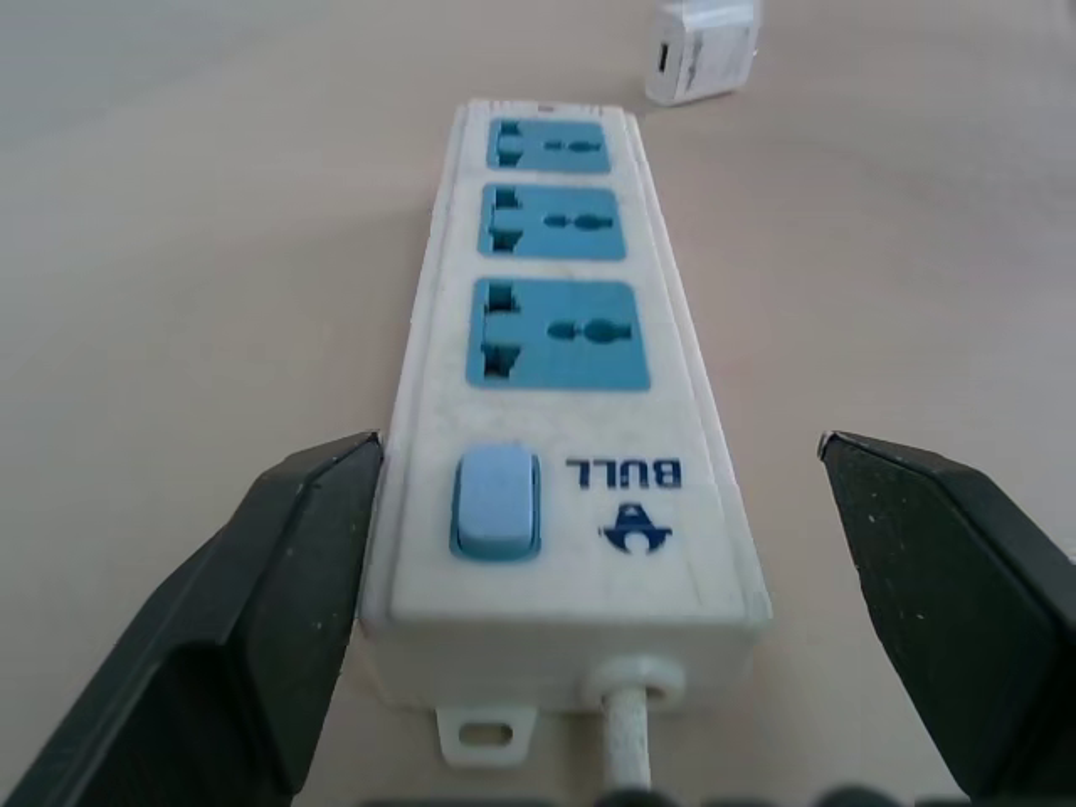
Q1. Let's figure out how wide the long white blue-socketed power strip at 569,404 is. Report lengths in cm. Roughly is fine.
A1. 6 centimeters

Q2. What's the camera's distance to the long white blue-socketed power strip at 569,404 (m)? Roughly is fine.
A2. 0.11 meters

